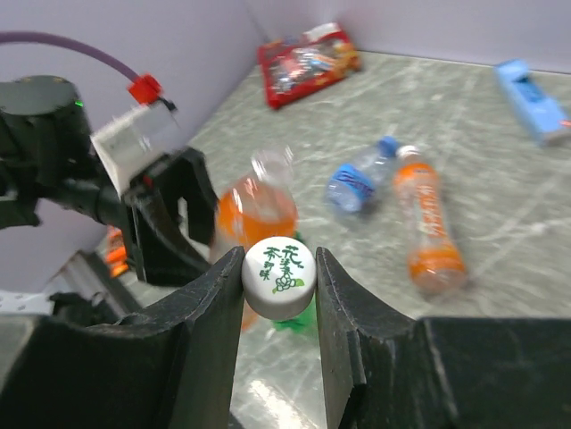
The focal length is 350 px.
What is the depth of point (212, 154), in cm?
80.9
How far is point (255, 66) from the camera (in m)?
0.979
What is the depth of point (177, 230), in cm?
29.2
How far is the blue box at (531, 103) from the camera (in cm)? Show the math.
Real size ≈ 5.1 cm
Edges: (517, 114), (545, 93)
Size in pixels = √((545 - 517)² + (114 - 93)²) = 35 px
Distance from the camera = focal length · real size / size in pixels = 350 · 5.1 / 35 = 51.0 cm
